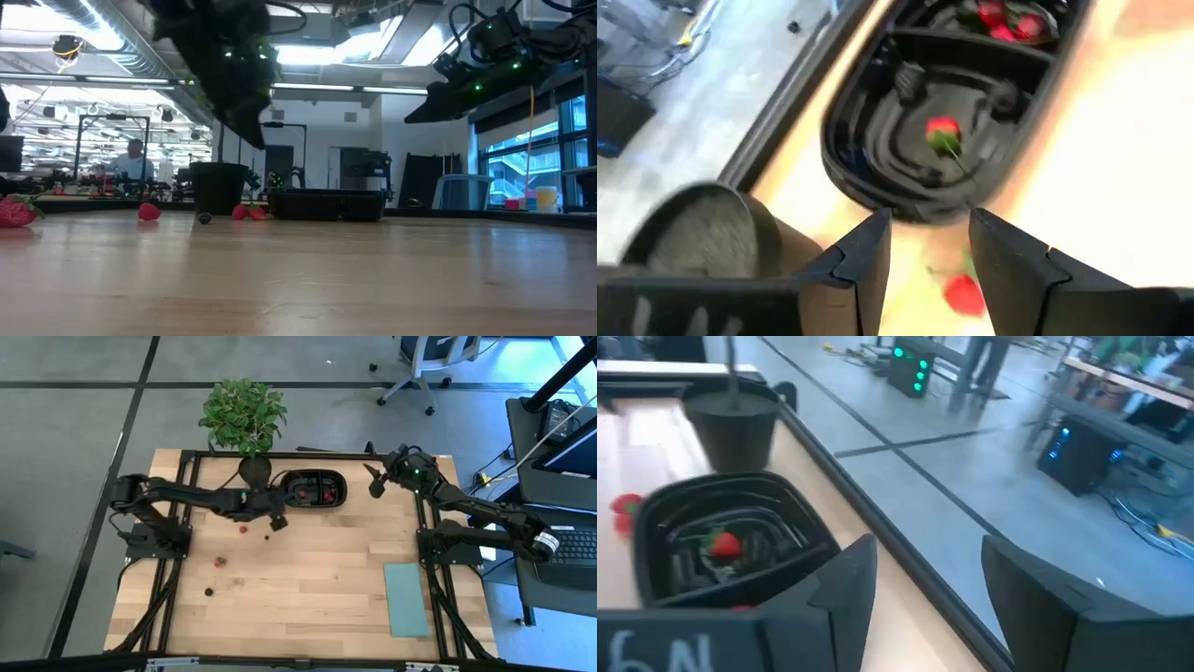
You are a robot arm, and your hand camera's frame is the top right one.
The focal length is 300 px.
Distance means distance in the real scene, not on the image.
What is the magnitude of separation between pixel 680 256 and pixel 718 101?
2092mm

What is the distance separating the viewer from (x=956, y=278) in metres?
0.211

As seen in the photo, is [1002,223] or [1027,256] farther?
[1002,223]

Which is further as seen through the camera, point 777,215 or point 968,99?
point 777,215

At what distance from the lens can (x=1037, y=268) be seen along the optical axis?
0.206 ft

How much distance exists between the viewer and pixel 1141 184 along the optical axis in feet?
0.631

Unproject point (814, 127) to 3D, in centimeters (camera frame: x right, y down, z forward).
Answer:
(-8.9, -4.6, 31.7)

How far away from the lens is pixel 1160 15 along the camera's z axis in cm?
22.8

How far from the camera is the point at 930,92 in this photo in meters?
0.270

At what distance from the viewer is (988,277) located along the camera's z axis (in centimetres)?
8.0

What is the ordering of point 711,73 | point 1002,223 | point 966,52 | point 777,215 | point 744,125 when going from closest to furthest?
point 1002,223 → point 966,52 → point 777,215 → point 744,125 → point 711,73

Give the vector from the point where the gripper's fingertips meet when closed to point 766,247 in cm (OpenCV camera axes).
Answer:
(-8.6, 2.5, 6.3)

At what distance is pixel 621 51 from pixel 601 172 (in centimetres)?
91.1

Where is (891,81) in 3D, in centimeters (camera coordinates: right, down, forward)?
(-0.5, -8.2, 27.7)

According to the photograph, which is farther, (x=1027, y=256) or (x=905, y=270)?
(x=905, y=270)

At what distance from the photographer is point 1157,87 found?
8.27 inches

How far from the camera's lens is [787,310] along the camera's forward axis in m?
0.035

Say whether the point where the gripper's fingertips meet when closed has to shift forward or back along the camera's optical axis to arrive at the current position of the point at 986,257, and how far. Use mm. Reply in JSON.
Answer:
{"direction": "back", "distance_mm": 27}

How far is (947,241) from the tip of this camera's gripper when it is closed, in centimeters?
12.2

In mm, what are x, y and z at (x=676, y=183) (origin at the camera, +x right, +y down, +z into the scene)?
(-1337, 75, 1797)

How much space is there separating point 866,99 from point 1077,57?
17.5 cm

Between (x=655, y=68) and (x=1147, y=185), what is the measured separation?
9.976ft

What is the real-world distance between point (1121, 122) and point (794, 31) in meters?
2.057

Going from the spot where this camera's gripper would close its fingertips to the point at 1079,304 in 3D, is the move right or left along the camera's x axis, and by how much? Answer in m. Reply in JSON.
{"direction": "right", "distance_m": 0.019}

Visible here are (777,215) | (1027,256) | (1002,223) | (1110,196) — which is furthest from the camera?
(777,215)

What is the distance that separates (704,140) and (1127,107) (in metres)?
2.133

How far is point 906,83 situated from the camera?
272mm
